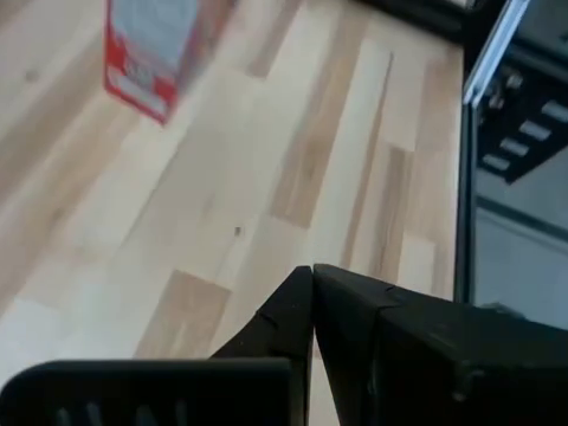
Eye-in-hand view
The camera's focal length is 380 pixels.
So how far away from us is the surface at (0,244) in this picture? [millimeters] About 262 millimeters.
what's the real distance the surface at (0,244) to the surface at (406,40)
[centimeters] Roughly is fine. About 53 centimeters.
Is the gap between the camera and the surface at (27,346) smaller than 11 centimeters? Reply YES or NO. NO.
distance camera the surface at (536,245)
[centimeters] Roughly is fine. About 138 centimeters.
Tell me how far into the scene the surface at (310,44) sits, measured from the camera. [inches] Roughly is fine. About 18 inches.
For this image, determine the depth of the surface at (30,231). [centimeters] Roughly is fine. About 27 centimeters.
